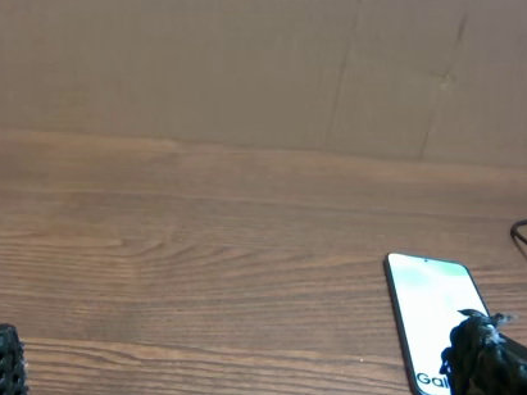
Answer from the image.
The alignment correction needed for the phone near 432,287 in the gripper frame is 18.3cm right and 15.8cm down.
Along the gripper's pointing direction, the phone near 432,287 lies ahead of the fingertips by 22.3cm.
